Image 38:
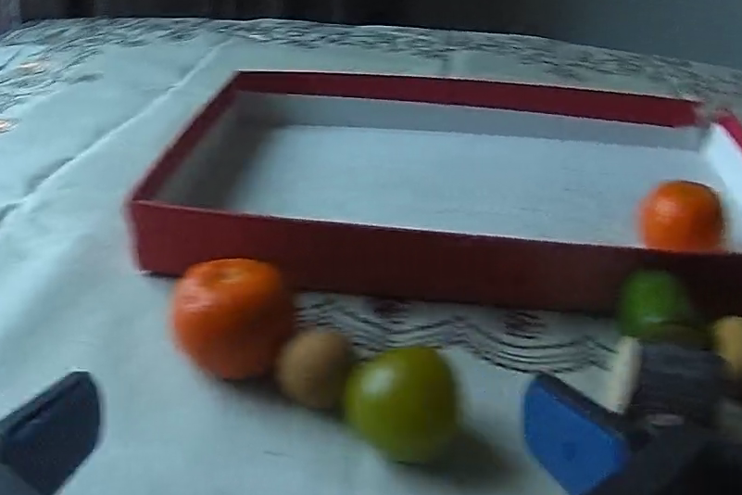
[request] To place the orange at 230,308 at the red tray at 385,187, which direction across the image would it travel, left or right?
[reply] Right
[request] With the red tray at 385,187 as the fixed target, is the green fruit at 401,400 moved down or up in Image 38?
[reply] Up
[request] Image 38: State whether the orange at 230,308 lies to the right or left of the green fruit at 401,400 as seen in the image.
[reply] Left
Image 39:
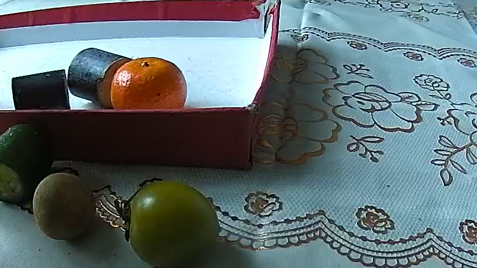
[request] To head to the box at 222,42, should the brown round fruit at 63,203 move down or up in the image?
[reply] Up
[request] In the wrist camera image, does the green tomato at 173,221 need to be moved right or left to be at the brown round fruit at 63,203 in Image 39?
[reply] Left
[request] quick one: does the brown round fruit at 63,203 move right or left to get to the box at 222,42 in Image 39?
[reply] Right
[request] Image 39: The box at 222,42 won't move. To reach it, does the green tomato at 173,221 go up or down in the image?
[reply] Up
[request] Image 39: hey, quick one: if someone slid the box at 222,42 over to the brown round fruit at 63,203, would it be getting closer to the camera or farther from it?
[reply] Closer
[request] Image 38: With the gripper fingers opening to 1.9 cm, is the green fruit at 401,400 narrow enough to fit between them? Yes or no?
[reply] No
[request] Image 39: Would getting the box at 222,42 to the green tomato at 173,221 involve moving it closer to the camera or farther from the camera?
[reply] Closer
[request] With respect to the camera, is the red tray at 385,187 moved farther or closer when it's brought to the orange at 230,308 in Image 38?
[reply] Closer
